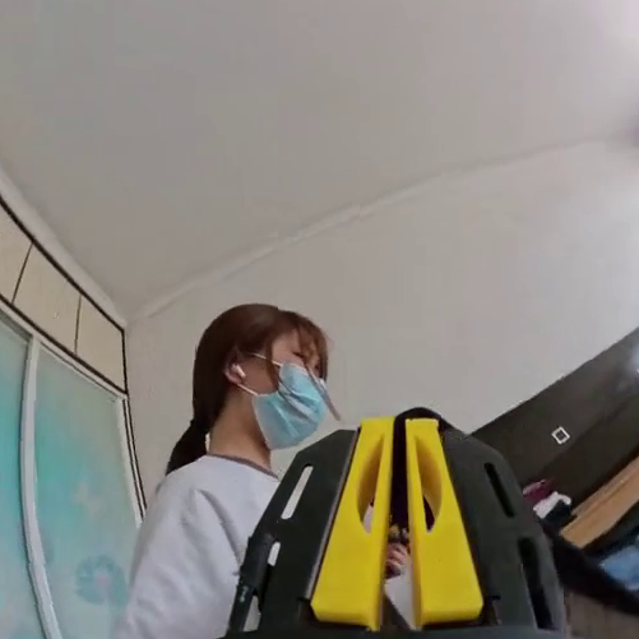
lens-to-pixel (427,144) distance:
3.06 m
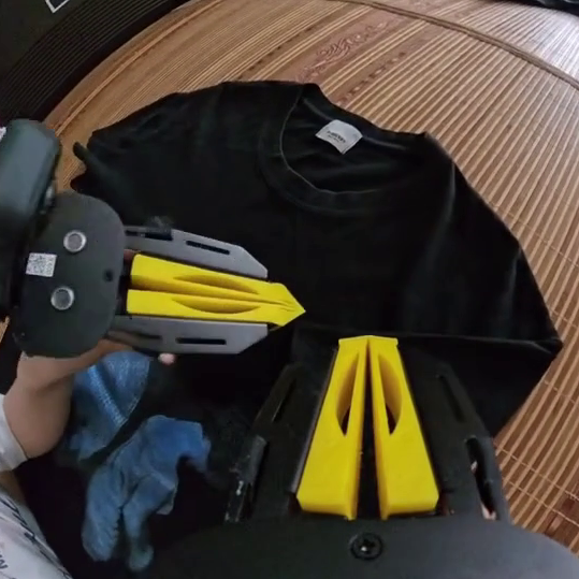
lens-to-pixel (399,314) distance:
0.29 m
